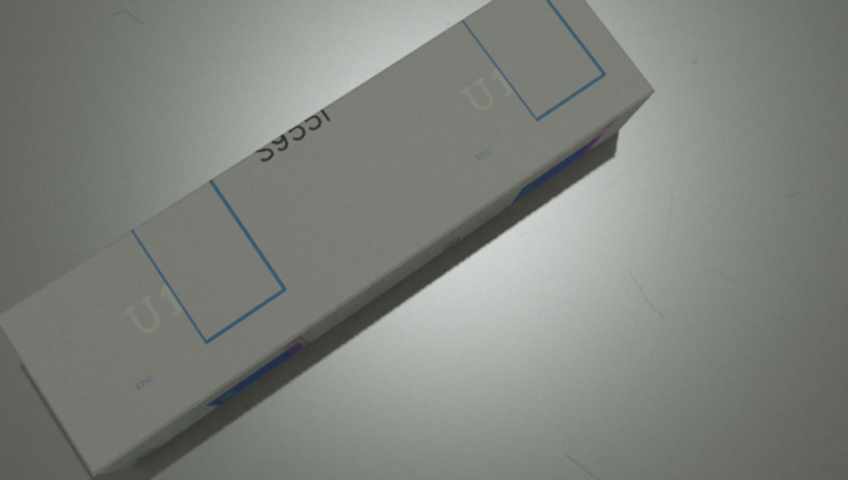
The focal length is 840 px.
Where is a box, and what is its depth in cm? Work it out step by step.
Position in the image: (318, 224)
Endpoints: (47, 402), (615, 39)
Size in pixels = sqrt((615 - 47)^2 + (402 - 39)^2) = 674 px
True size ≈ 18.5 cm
Depth = focal length * true size / size in pixels = 840 * 18.5 / 674 = 23.1 cm
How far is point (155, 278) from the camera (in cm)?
22.4
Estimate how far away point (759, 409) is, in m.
0.264
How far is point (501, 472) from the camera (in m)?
0.256
